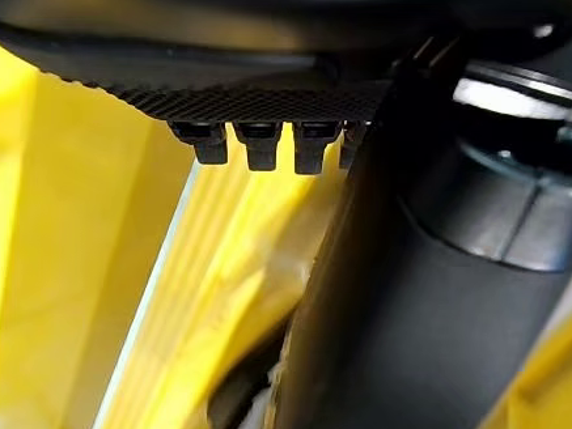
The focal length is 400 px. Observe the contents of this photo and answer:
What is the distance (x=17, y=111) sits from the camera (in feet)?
1.671

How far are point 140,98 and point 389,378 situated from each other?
0.072 metres

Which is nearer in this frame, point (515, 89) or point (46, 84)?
point (515, 89)

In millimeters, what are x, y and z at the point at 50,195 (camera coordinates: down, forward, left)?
(-30, 623, 366)

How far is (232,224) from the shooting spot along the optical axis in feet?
1.001

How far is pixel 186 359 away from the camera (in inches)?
15.90

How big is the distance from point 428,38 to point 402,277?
0.104ft

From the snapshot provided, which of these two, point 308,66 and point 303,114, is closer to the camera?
point 308,66

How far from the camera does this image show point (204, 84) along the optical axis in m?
0.062

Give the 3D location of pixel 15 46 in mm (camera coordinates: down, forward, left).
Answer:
(-24, 55, 38)

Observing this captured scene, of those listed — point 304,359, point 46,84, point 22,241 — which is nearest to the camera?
point 304,359

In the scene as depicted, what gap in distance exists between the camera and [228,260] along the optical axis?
330mm

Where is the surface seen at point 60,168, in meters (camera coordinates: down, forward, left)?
(-0.071, 0.607, 0.342)

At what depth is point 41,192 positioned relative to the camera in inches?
23.91

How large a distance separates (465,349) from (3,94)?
0.590 metres

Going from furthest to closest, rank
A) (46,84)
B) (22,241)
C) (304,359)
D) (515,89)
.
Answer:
(22,241), (46,84), (304,359), (515,89)

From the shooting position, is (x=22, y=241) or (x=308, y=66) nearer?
(x=308, y=66)

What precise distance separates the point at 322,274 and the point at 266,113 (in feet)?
0.133

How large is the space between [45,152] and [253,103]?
0.600 meters

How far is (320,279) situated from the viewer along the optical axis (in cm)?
7.1

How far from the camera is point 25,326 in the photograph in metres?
0.761

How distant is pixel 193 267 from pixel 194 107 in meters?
0.261

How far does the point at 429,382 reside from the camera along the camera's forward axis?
0.062 m
